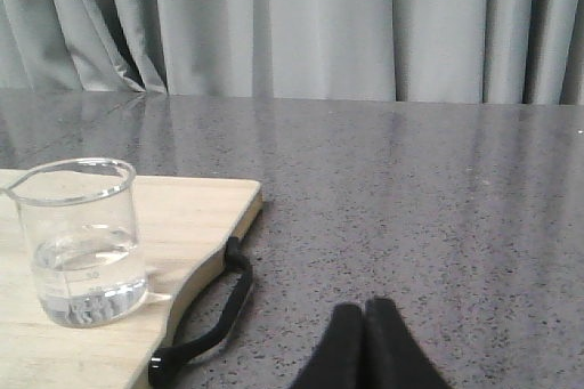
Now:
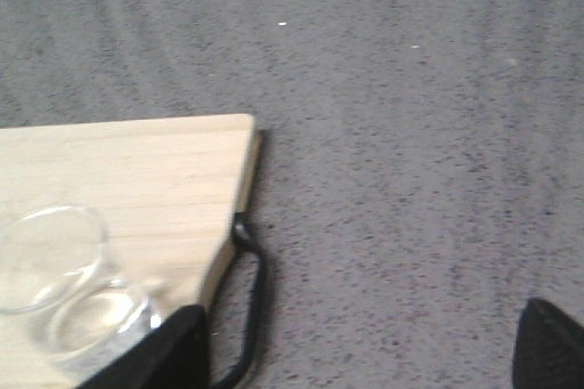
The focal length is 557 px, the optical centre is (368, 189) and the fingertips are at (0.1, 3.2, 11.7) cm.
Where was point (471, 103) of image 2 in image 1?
[449, 202]
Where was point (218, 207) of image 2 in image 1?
[217, 229]
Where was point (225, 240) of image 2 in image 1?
[218, 250]
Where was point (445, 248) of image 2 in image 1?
[415, 284]
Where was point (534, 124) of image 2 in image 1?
[502, 219]
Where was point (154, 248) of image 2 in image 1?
[154, 249]
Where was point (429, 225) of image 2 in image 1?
[402, 269]
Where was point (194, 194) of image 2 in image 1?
[197, 221]
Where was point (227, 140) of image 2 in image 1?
[234, 193]
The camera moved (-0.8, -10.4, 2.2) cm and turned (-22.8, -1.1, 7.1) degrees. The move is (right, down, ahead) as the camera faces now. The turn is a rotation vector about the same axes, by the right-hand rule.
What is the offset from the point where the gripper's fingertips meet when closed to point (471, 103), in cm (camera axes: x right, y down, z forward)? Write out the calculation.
In image 1: (449, 202)
Lens distortion: small
With the camera's turn undone = (449, 202) rotated by (22.8, 1.1, -7.1) degrees = (453, -42)
Parallax in y = -42 − 103 = -145 px
Pixels from centre = -42 − 189 = -231 px
Depth = (focal length × move down − pixels from centre × move ahead) / parallax = (557 × (-10.4) − (-231) × 2.2) / (-145) = (-5792.8 − (-508.2)) / (-145) = -5284.6 / (-145) = 36.4 cm
Right of the camera = (x − centre x) × depth / focal length = (471 − 368) × 36.4 / 557 = 6.7 cm
Down from the camera = (y − centre y) × depth / focal length = (103 − 189) × 36.4 / 557 = -5.6 cm
Offset = (right, down, depth) − fingertips = (6.7, -5.6, 36.4) − (0.1, 3.2, 11.7) = (6.6, -8.8, 24.7) cm
Between the fingers? no
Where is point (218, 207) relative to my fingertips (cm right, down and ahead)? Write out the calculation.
In image 1: (217, 229)
Lens distortion: small
With the camera's turn undone = (217, 229) rotated by (22.8, 1.1, -7.1) degrees = (214, 21)
Parallax in y = 21 − 207 = -186 px
Pixels from centre = 21 − 189 = -168 px
Depth = (focal length × move down − pixels from centre × move ahead) / parallax = (557 × (-10.4) − (-168) × 2.2) / (-186) = (-5792.8 − (-369.6)) / (-186) = -5423.2 / (-186) = 29.2 cm
Right of the camera = (x − centre x) × depth / focal length = (218 − 368) × 29.2 / 557 = -7.9 cm
Down from the camera = (y − centre y) × depth / focal length = (207 − 189) × 29.2 / 557 = 0.9 cm
Offset = (right, down, depth) − fingertips = (-7.9, 0.9, 29.2) − (0.1, 3.2, 11.7) = (-8.0, -2.3, 17.5) cm
Between the fingers? no
